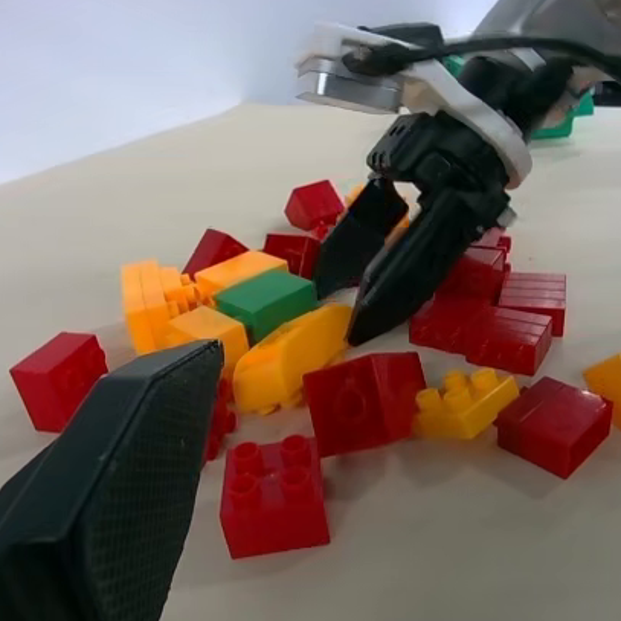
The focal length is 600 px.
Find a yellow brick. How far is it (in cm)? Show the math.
Location: (467, 405)
Edges: (418, 404), (507, 404)
Apparent size = 507 − 418 = 89 px
Actual size ≈ 3.4 cm
Depth = focal length × actual size ÷ apparent size = 600 × 3.4 ÷ 89 = 22.9 cm
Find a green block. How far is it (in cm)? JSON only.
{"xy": [273, 298], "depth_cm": 27.1}
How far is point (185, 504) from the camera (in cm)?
8.6
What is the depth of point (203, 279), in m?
0.290
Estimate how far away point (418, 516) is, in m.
0.199
